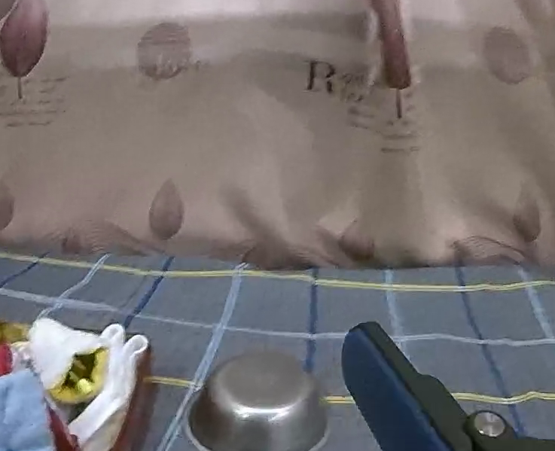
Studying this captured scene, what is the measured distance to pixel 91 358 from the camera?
330 mm

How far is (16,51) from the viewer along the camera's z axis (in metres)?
0.581

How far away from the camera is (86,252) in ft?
2.235

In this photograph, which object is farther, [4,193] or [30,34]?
[4,193]

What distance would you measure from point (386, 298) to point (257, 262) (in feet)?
0.632

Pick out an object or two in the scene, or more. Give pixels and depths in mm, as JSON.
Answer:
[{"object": "light blue towel", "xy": [11, 449], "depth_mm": 235}, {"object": "upturned steel bowl", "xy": [257, 411], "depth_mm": 334}]

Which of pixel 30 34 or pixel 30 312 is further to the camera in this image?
pixel 30 34

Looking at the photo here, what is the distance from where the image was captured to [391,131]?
55.9cm

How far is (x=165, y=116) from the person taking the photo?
0.608m

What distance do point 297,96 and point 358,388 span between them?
0.525 m

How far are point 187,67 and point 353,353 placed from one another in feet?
1.788

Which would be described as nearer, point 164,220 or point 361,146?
point 361,146

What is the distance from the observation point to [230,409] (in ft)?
1.108

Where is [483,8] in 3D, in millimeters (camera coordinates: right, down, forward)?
(300, -277, 542)

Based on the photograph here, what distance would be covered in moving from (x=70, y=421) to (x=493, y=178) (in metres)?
0.592

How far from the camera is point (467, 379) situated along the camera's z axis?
0.430 metres

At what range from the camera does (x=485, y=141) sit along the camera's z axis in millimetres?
593

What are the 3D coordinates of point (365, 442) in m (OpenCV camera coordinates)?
(0.082, 0.177, 0.353)
